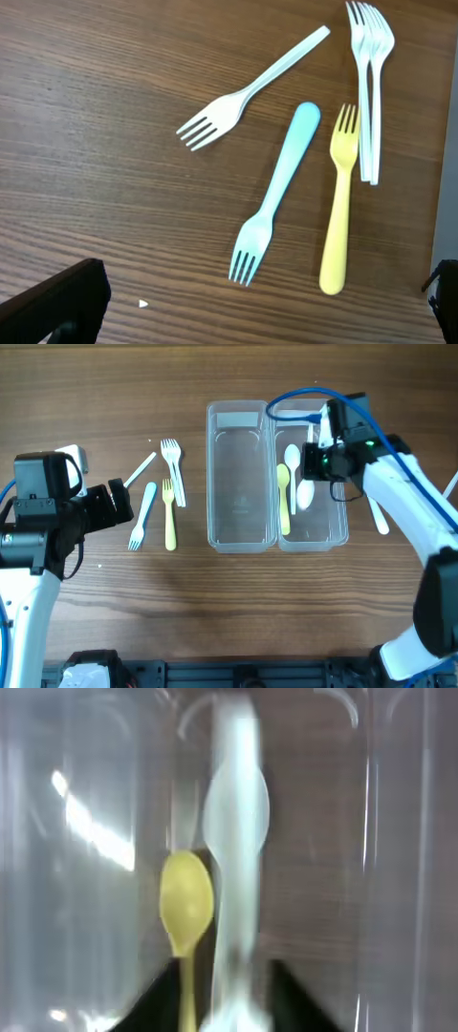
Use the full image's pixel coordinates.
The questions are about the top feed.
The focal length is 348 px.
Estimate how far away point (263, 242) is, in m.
0.280
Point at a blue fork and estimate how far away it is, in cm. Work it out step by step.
Location: (276, 191)
Edges: (236, 281), (310, 101)
Size in the image = √((310 − 236)² + (281 − 101)²) = 195 px
Actual size ≈ 16.1 cm
Distance = focal length × actual size / size in the image = 348 × 16.1 / 195 = 28.7 cm
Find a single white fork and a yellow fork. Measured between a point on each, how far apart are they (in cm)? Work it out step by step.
Single white fork: pixel (251, 87), depth ≈ 29.2 cm
Yellow fork: pixel (337, 201), depth ≈ 29.6 cm
Difference across the image ≈ 12.1 cm
Depth difference = 29.6 − 29.2 = 0.4 cm
Distance = √(difference across the image² + depth difference²) = √(12.1² + 0.4²) = 12.1 cm
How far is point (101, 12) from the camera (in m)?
0.277
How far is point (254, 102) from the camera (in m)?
0.295
